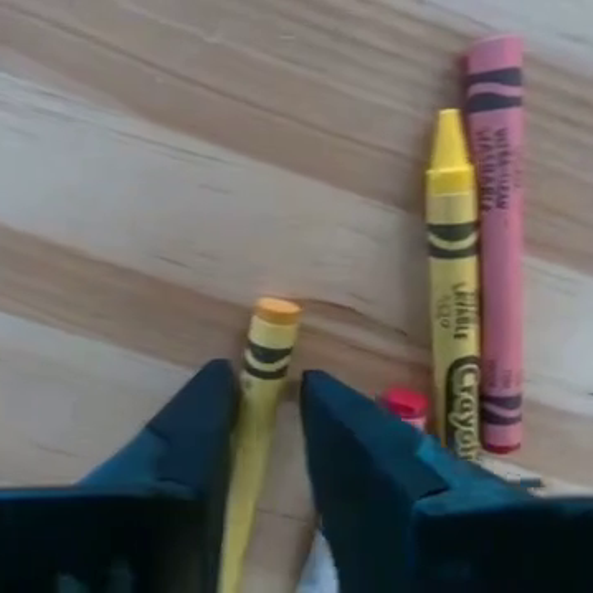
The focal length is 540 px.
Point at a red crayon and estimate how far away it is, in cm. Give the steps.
Position in the image: (493, 108)
Opposite edges: (493, 37), (493, 451)
Size in the image = 451 - 37 = 414 px
Real size ≈ 7.7 cm
Depth = focal length · real size / size in the image = 540 · 7.7 / 414 = 10.0 cm
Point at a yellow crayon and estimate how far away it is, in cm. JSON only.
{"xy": [450, 177], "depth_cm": 9.2}
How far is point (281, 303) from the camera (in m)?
0.104
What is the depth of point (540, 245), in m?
0.103
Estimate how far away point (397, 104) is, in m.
0.095
